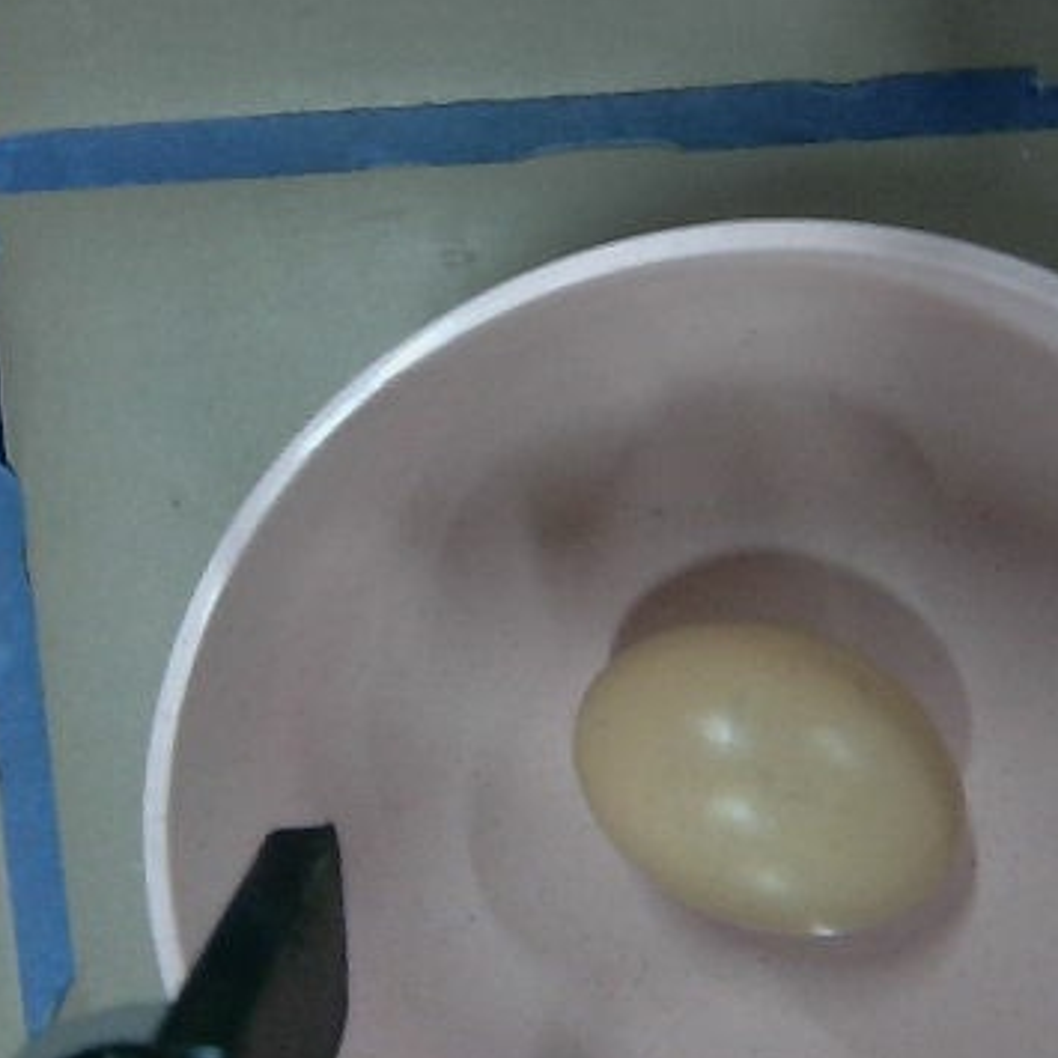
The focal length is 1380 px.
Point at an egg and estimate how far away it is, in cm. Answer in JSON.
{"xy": [779, 788], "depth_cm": 19.5}
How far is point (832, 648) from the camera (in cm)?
20.6
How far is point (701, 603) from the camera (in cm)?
22.5
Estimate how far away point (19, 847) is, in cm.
23.9
